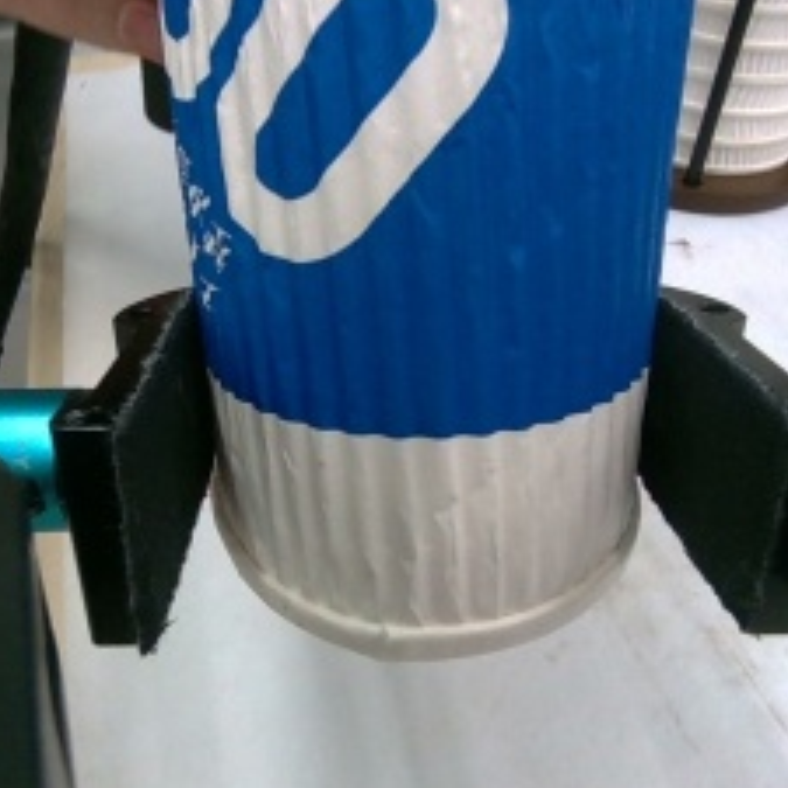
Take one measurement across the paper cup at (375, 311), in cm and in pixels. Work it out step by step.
True span ≈ 5.2 cm
Endpoints: (204, 311), (653, 311)
Apparent span = 653 − 204 = 449 px
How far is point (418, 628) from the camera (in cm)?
8.9
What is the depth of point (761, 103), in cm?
32.7
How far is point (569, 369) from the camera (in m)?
0.082
